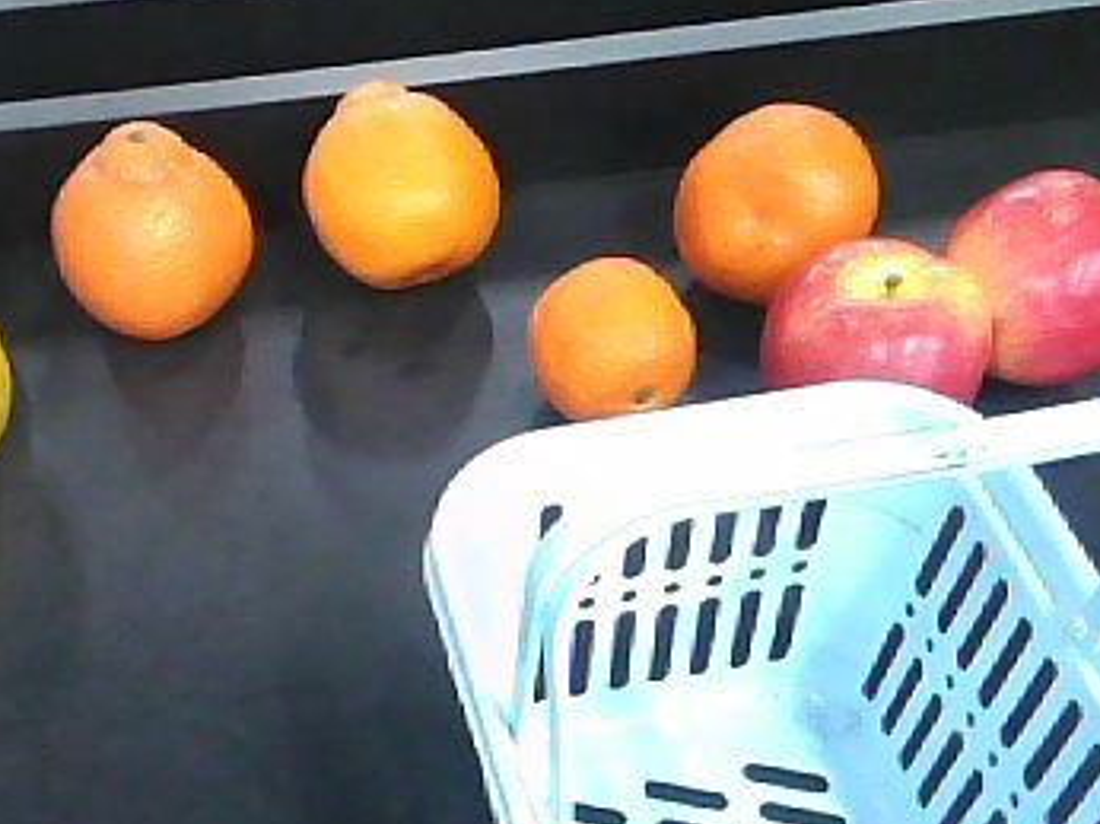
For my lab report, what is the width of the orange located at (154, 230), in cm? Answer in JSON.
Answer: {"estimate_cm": 9.0}
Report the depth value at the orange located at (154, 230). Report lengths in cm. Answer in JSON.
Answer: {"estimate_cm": 71.4}
